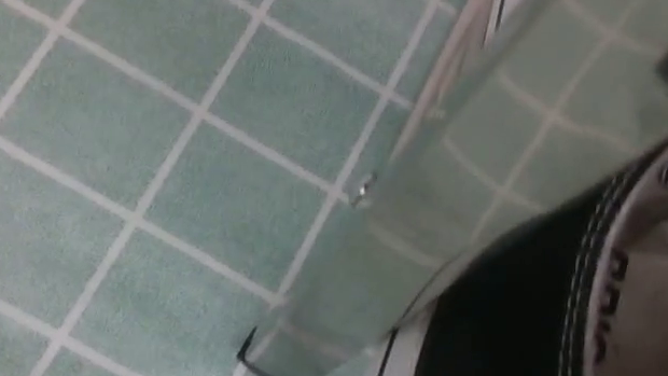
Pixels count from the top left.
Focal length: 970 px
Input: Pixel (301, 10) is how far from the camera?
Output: Pixel (301, 10) sits about 32.1 cm away.
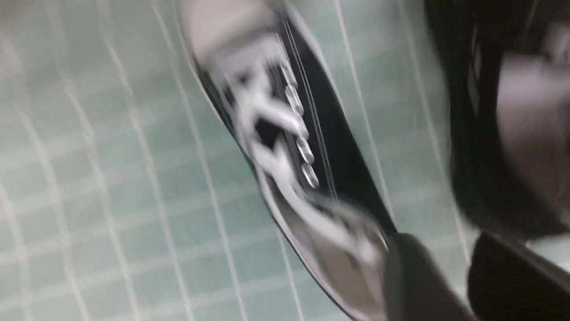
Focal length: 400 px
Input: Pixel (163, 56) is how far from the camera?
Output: Pixel (163, 56) sits about 35.6 cm away.
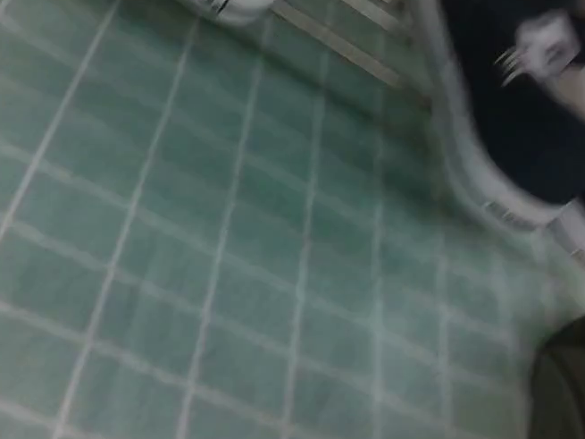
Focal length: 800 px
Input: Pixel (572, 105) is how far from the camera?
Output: Pixel (572, 105) sits about 37.8 cm away.
